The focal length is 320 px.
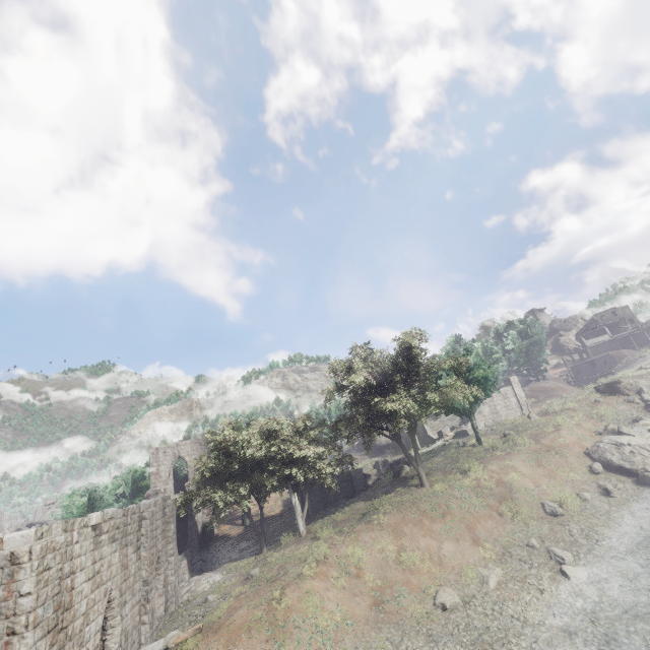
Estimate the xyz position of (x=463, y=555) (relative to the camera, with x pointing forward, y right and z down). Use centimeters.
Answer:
(1817, 775, 1286)

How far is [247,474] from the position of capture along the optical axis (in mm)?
26391

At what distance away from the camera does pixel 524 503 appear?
21.4m

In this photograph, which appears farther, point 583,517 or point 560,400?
point 560,400

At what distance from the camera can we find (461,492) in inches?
886

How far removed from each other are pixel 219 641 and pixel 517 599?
13.3m

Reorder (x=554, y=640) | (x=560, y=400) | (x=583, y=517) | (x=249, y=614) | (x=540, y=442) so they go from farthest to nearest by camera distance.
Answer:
(x=560, y=400) → (x=540, y=442) → (x=583, y=517) → (x=249, y=614) → (x=554, y=640)

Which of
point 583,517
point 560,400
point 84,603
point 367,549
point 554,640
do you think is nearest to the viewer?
point 84,603

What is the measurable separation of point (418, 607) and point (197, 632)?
9.94m

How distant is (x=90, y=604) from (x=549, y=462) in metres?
29.4

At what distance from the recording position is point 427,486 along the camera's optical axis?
78.2ft

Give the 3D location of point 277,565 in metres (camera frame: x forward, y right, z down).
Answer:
(19.97, -2.90, 14.76)

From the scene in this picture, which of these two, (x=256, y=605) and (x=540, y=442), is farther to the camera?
(x=540, y=442)

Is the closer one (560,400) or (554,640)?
(554,640)

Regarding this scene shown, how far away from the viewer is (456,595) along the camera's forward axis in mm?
15336

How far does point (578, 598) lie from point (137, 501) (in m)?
47.5

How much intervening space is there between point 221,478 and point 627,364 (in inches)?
2483

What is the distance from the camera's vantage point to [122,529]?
1436cm

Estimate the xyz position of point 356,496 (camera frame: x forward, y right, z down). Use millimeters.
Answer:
(29266, 2881, 15410)

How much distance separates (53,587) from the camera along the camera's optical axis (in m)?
8.77

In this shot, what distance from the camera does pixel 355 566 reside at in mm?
17469

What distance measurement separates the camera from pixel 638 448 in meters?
24.1

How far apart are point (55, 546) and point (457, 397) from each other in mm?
22669
